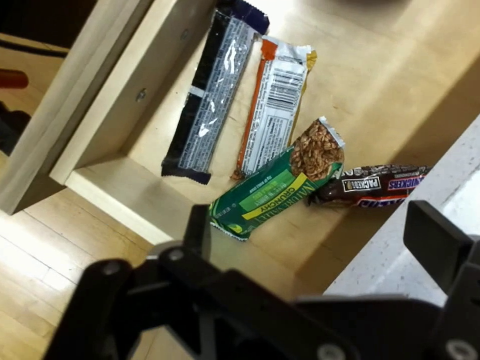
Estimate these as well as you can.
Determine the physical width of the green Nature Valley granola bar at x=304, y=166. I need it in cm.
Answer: 4.0 cm
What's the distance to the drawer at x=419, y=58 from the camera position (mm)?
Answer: 311 mm
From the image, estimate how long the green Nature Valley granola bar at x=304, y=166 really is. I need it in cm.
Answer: 13.2 cm
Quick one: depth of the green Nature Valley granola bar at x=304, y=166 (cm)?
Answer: 28.5 cm
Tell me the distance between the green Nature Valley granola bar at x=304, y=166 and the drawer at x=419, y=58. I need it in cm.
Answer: 14.1 cm
